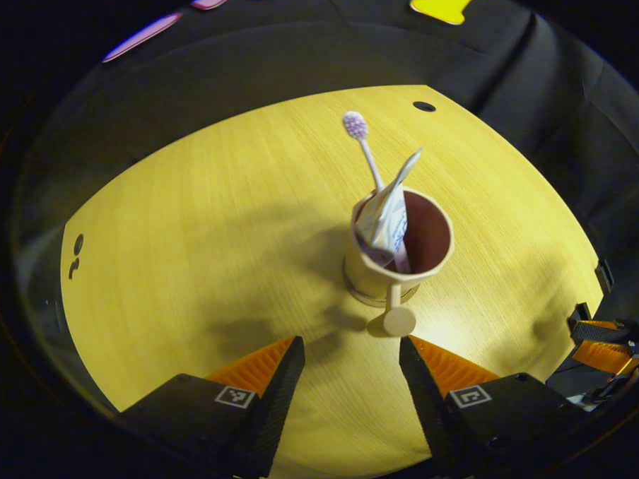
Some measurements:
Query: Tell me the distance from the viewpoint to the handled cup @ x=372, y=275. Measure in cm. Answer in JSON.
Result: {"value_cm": 15}
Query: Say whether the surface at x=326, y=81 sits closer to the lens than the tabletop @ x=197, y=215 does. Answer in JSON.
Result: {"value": false}
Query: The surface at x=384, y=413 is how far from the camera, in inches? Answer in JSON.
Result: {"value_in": 6}
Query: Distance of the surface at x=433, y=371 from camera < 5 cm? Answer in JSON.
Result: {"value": false}
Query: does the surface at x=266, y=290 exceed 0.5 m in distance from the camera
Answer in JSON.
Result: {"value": false}
